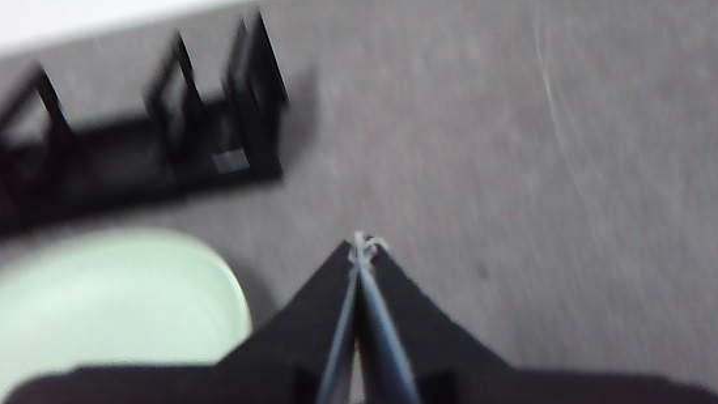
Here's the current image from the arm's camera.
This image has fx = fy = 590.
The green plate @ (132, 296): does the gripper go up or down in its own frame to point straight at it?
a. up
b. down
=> b. down
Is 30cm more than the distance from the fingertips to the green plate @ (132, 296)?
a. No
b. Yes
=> b. Yes
